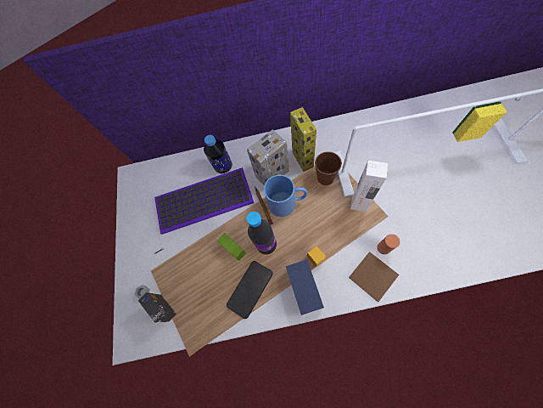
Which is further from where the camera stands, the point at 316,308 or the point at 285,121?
the point at 285,121

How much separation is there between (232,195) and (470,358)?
5.035ft

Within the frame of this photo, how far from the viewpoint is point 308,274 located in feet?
2.273

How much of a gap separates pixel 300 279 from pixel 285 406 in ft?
3.710

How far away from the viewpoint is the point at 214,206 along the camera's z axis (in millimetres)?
844

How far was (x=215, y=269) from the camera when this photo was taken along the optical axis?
781 millimetres

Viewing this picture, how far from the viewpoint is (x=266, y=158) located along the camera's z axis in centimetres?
72.2

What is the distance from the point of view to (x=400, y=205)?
31.43 inches

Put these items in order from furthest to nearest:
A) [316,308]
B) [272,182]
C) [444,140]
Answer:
[444,140]
[272,182]
[316,308]

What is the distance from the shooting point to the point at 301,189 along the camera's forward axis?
2.436 ft

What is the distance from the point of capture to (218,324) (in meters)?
0.723

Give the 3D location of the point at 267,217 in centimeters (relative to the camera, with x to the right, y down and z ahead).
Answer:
(-1.1, 3.9, 81.3)

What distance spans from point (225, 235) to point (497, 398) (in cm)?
162.5

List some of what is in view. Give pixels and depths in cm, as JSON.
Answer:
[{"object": "cup", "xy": [327, 166], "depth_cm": 83.9}, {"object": "box", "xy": [303, 138], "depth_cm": 71.1}, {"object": "keyboard", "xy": [203, 201], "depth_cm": 85.2}]

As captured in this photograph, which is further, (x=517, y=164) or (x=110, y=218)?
(x=110, y=218)

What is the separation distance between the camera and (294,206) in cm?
82.2

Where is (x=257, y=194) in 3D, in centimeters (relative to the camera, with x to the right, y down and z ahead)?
(-4.4, -3.0, 84.6)

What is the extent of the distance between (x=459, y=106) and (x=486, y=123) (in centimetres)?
9.6
